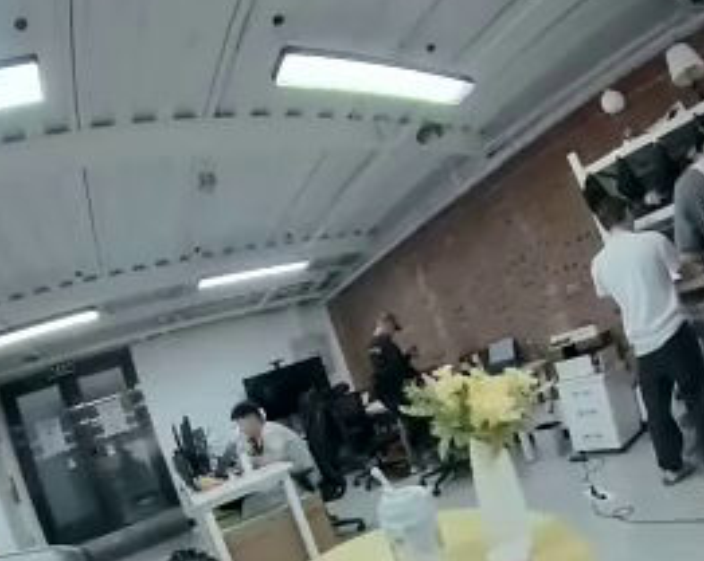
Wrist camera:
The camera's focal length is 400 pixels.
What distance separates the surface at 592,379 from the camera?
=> 254.5 centimeters
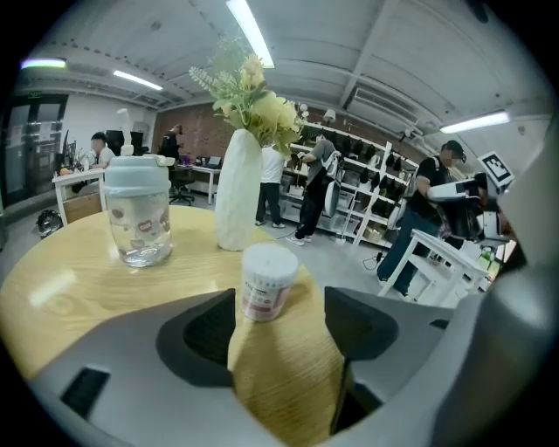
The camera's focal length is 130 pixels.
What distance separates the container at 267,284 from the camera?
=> 10.1 centimeters
